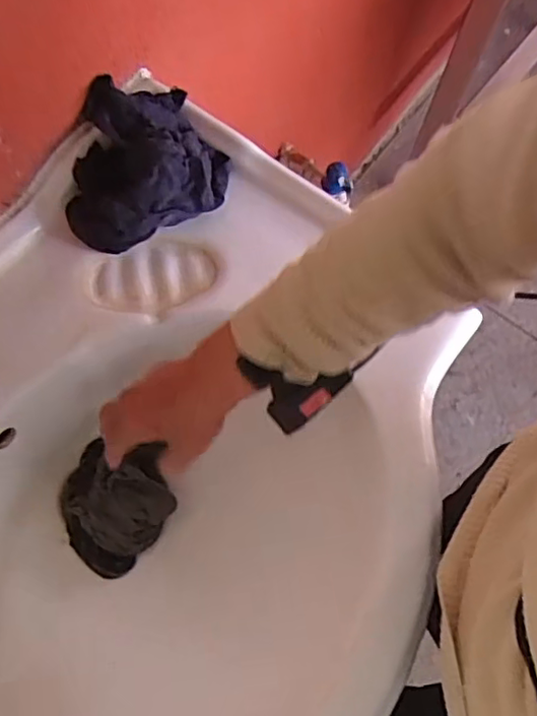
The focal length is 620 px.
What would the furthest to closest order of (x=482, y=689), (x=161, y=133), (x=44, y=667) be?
(x=161, y=133)
(x=44, y=667)
(x=482, y=689)

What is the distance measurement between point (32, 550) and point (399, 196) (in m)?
0.459

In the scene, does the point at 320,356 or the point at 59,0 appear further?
the point at 59,0

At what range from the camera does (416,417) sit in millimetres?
529

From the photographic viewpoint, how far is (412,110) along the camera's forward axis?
1.485 m

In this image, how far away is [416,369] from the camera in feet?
1.780

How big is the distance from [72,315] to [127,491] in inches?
6.62

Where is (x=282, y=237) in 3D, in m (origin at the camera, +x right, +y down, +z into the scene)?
(0.013, -0.108, 0.569)

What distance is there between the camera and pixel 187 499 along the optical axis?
56.5 centimetres

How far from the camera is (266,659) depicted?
1.493ft

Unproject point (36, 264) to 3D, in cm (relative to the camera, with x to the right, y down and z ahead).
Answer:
(-21.1, -8.3, 56.4)

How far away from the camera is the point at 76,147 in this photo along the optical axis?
585 mm

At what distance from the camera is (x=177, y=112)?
1.928ft

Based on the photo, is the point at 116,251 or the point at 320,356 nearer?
the point at 320,356

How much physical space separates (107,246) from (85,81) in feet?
0.467

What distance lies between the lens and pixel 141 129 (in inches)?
22.55

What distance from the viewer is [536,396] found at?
1366 mm

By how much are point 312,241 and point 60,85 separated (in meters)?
0.251

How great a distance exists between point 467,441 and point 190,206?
911mm

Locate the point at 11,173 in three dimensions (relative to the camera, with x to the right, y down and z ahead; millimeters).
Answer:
(-225, -160, 549)

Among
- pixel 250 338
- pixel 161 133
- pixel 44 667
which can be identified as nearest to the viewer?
pixel 250 338

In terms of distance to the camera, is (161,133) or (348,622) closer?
(348,622)

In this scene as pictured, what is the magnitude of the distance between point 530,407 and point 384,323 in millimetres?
1047
